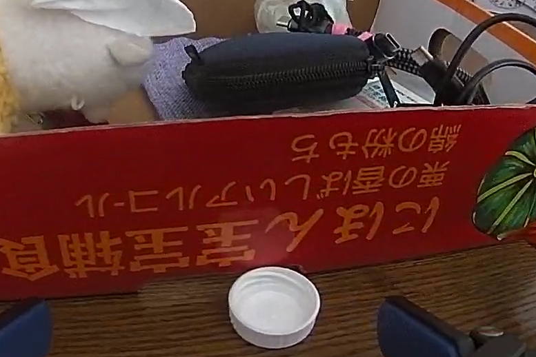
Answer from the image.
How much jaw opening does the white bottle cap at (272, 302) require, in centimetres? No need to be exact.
roughly 3 centimetres
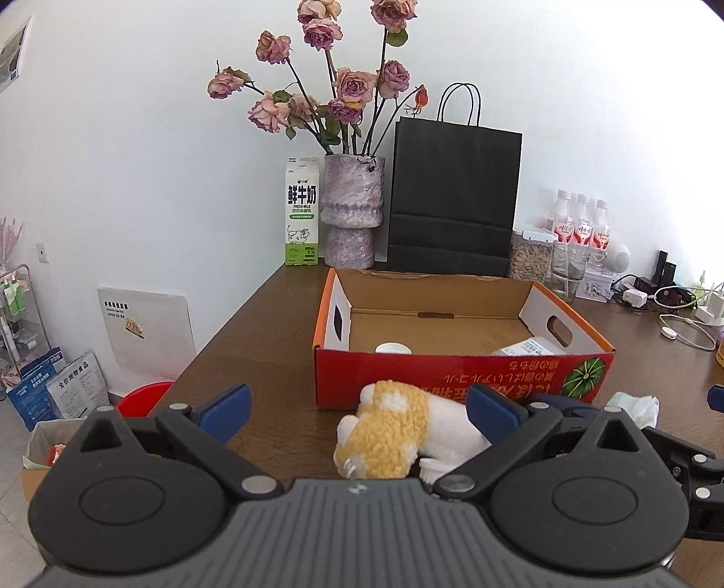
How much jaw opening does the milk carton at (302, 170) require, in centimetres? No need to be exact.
roughly 7 centimetres
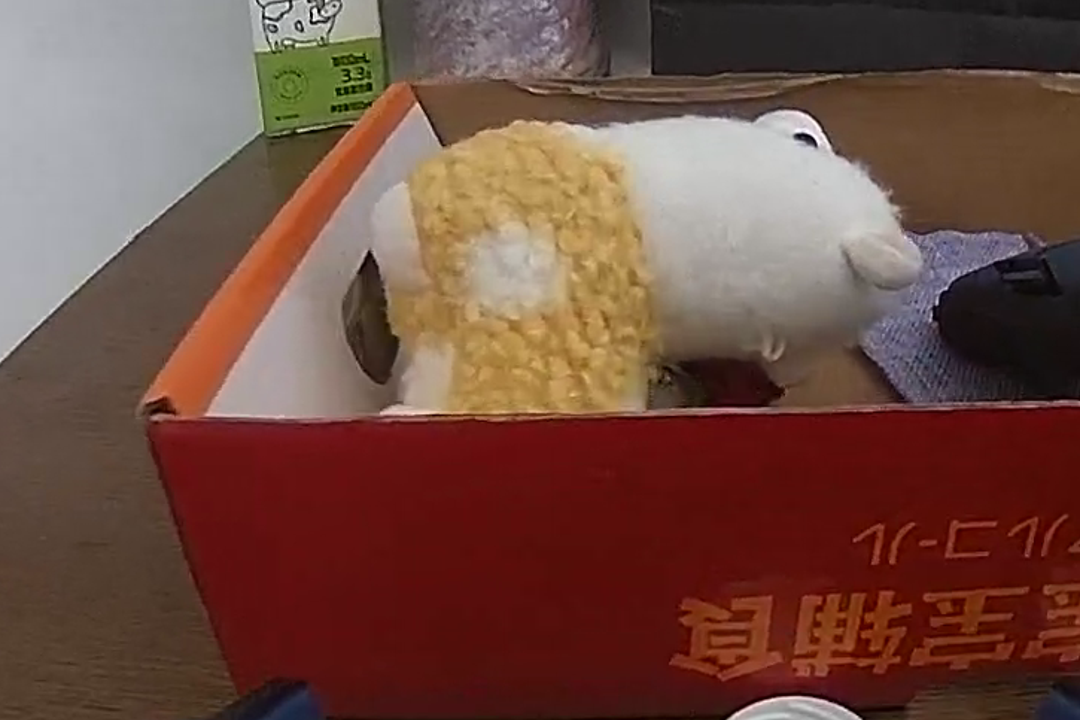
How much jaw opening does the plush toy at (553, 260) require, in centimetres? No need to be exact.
roughly 5 centimetres
